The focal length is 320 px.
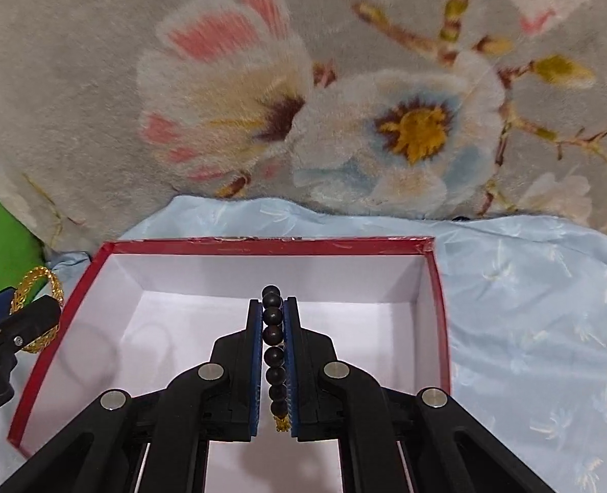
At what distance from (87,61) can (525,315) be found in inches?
18.52

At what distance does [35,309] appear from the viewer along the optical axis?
0.121 meters

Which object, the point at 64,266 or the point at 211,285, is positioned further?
the point at 64,266

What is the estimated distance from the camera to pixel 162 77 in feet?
0.719

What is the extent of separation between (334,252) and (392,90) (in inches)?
5.50

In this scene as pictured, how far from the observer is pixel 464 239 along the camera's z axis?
11.32 inches

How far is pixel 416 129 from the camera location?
252 mm

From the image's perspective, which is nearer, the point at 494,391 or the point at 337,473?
the point at 337,473

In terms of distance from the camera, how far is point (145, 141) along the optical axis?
276 mm

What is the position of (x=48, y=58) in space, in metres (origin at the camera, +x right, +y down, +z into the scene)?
(-0.236, -0.177, 0.184)

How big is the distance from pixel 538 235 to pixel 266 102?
33.1cm

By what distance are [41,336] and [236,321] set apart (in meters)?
0.200

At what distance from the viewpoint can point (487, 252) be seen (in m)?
0.278

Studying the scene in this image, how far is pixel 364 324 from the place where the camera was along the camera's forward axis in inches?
11.13

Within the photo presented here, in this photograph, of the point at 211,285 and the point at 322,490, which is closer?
the point at 322,490

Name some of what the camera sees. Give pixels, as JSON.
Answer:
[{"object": "bangle", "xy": [54, 282]}, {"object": "pale blue sheet", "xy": [552, 349]}, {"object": "dark bead bracelet", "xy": [274, 353]}]

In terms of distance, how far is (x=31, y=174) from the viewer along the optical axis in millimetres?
299

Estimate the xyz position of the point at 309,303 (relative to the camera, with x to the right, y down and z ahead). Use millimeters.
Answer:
(6, 56, 308)
